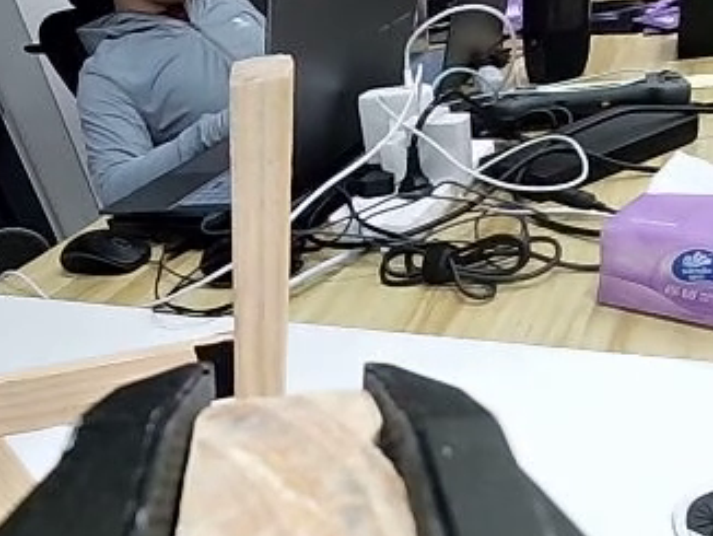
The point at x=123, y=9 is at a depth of 1045 millimetres.
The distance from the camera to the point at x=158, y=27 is 1041 millimetres.
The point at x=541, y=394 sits 372 millimetres from the camera.
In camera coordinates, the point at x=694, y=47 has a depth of 880 millimetres.
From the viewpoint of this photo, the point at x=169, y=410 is 78 millimetres away.
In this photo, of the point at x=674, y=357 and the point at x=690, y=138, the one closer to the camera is the point at x=674, y=357.
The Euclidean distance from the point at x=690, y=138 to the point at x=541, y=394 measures 394 millimetres.
